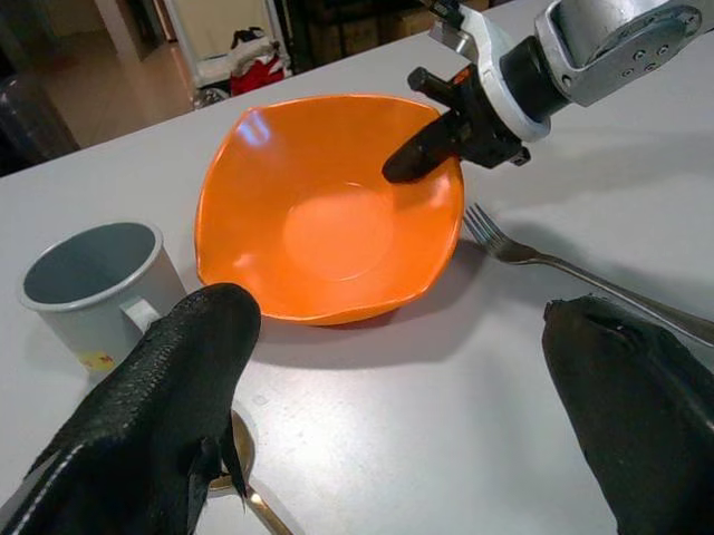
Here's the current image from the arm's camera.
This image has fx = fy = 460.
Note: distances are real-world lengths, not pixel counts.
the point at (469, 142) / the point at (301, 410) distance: 19 cm
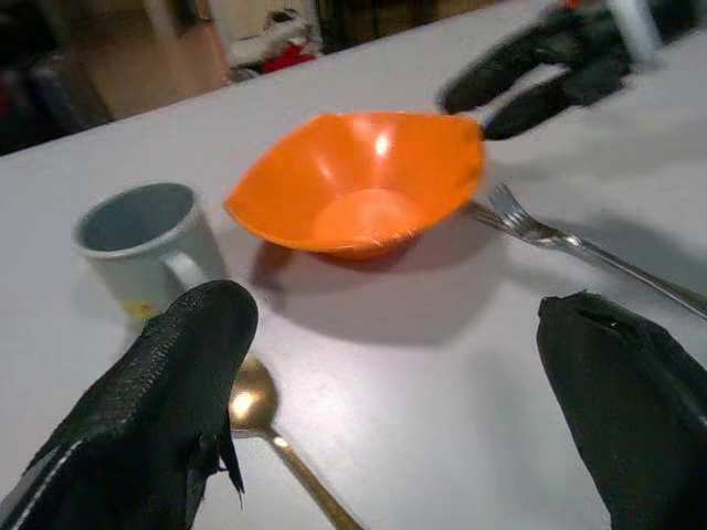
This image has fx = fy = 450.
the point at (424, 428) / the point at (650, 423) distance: 18 cm
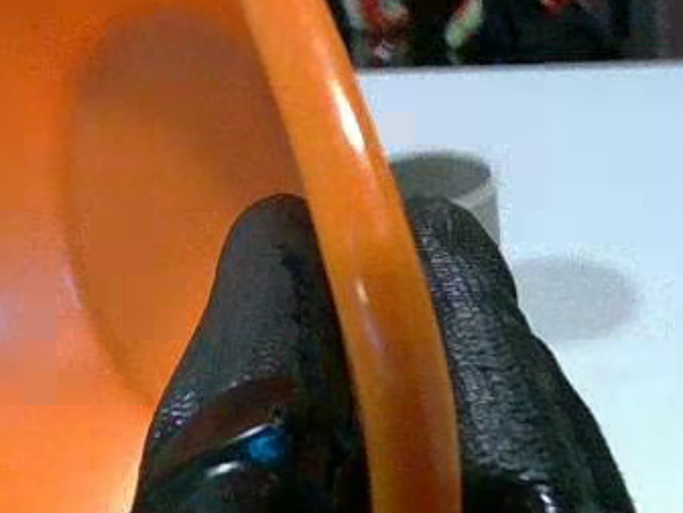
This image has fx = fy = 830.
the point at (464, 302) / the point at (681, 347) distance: 39 cm
